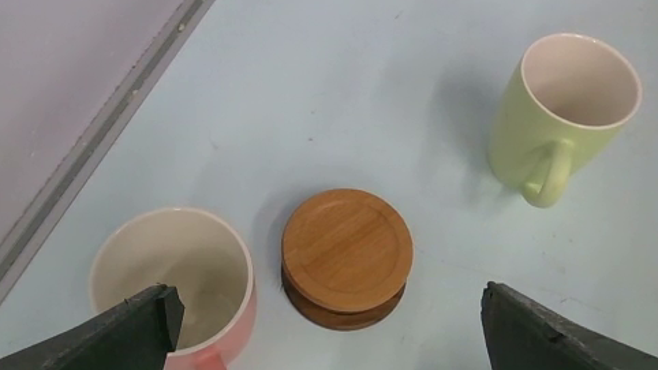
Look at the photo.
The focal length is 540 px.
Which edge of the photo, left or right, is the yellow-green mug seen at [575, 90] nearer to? right
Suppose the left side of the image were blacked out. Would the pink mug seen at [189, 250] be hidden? yes
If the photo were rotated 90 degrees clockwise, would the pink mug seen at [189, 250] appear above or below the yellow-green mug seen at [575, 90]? above
